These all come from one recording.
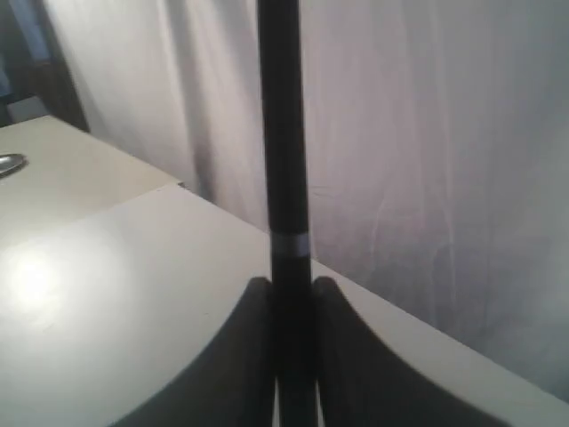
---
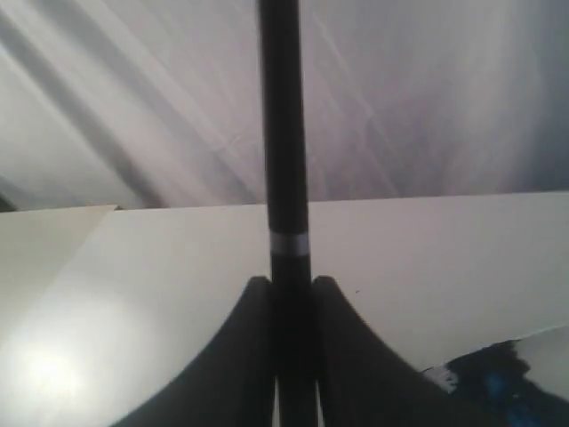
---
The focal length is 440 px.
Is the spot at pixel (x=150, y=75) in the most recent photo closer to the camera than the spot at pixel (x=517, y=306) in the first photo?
No.
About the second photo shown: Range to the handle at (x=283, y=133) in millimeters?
100
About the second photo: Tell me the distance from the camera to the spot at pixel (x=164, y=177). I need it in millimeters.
1114
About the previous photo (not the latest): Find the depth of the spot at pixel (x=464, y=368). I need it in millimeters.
518
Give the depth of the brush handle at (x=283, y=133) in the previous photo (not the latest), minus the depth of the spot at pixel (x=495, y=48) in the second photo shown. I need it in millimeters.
-365
